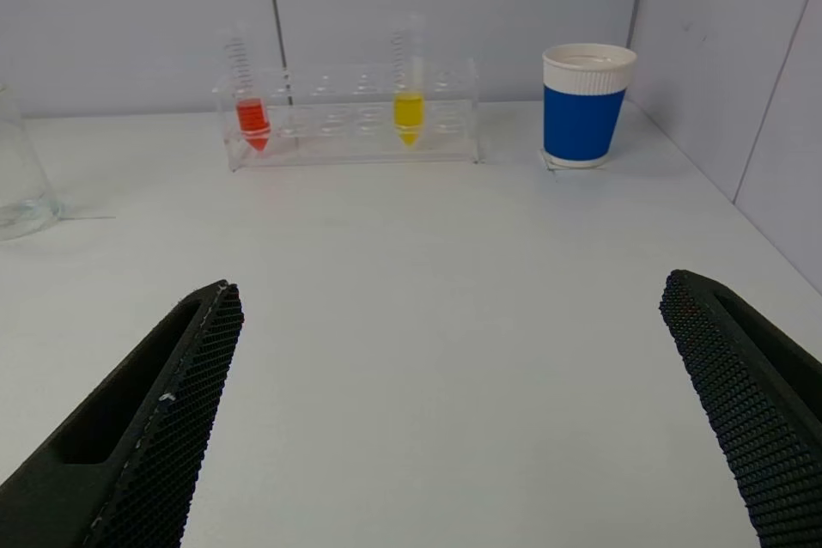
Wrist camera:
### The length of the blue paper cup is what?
4.2in

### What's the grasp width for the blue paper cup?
2.5in

